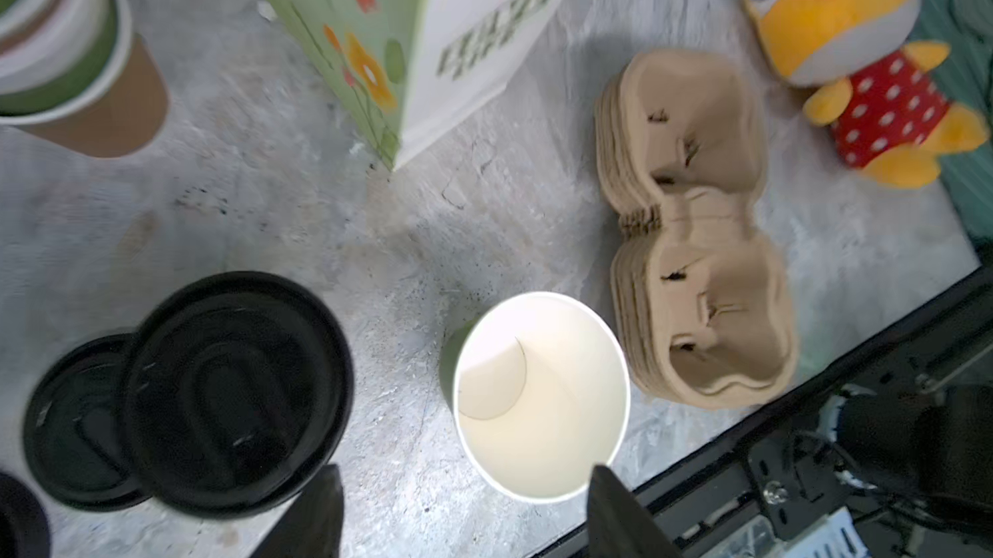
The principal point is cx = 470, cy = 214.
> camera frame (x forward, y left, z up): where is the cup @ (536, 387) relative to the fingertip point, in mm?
(202, -50, -46)
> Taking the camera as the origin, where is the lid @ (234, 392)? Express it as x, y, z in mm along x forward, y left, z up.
(165, 83, -55)
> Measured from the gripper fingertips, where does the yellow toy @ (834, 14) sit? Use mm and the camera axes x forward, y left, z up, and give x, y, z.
(256, -292, 209)
